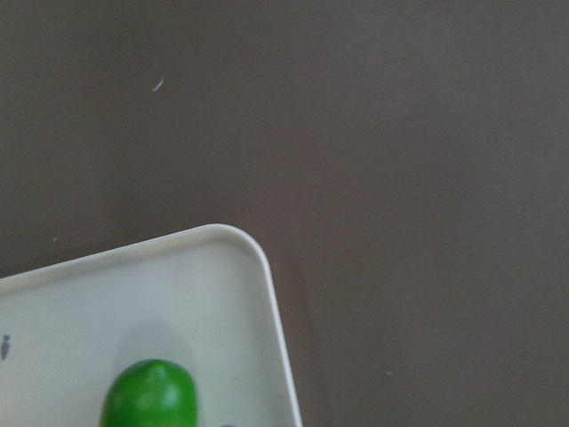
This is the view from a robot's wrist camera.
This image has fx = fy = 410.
what depth is point (56, 273) at
(A) 155 millimeters (B) 277 millimeters (C) 49 millimeters (D) 87 millimeters
B
How far does point (175, 110) lie from the point of view of this shot?
(A) 180 millimeters (B) 274 millimeters
B
Please tell me the depth of point (100, 16) as seen from the camera.
(A) 286 millimeters (B) 154 millimeters
A
Would point (332, 205) be more than 160 millimeters from the camera in this shot?
(A) No (B) Yes
B
what is distance between point (100, 16) and point (262, 328)
(A) 145 millimeters (B) 663 millimeters (C) 241 millimeters (D) 399 millimeters
C
How far does point (175, 110) sit from point (332, 205)?
(A) 122 millimeters (B) 32 millimeters (C) 17 millimeters (D) 63 millimeters
A
Where along the depth axis is point (262, 328), counting from the camera?
(A) 498 millimeters (B) 970 millimeters (C) 256 millimeters
C
